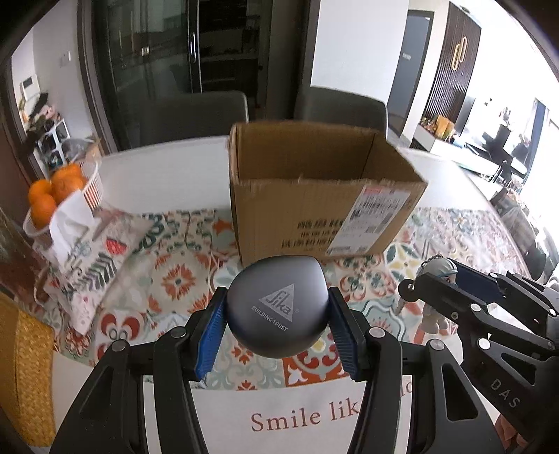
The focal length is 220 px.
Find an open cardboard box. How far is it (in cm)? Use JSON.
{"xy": [321, 196], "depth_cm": 21.1}
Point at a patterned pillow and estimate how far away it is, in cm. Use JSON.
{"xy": [94, 258], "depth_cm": 23.4}
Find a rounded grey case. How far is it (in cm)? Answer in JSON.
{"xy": [278, 309], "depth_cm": 9.9}
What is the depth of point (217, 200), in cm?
39.6
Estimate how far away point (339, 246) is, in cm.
29.3
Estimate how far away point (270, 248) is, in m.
0.273
